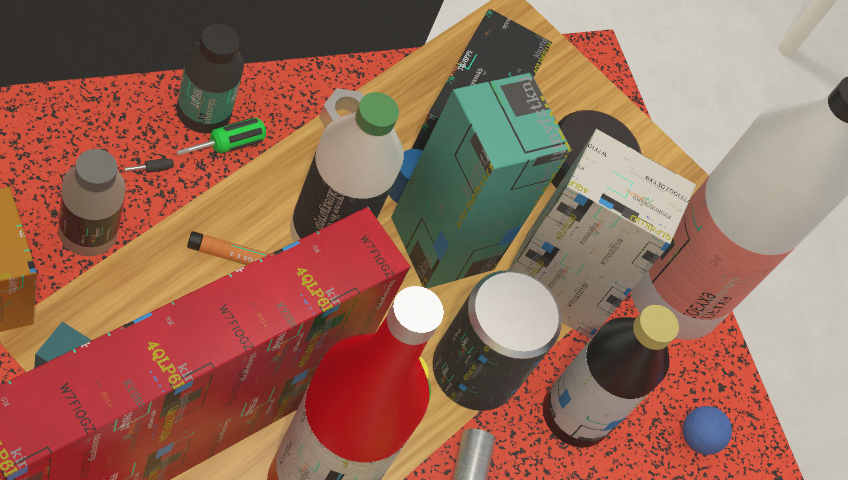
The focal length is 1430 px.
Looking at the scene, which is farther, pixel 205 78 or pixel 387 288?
pixel 205 78

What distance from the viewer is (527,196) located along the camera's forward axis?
110.5 cm

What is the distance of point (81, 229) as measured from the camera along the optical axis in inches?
43.02

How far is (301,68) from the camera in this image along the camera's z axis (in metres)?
1.272

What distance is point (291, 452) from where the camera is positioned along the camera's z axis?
3.260 feet

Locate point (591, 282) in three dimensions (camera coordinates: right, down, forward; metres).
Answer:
(0.135, 0.034, 1.151)

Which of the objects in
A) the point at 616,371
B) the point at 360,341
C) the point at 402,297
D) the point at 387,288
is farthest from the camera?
the point at 616,371

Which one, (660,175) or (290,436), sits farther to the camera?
(660,175)

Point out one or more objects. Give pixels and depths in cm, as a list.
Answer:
- can [496, 340]: 106.0 cm
- bottle [91, 204]: 106.7 cm

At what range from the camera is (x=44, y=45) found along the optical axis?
5.361ft

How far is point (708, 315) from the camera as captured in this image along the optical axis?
119.8cm

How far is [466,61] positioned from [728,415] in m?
0.373

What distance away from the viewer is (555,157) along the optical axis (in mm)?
1060

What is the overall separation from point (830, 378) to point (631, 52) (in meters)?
0.591

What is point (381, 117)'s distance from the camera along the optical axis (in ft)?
3.418

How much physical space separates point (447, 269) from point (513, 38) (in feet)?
0.722

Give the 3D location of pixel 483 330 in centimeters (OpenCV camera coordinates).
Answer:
(4.4, 6.7, 106.1)

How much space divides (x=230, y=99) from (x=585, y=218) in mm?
313
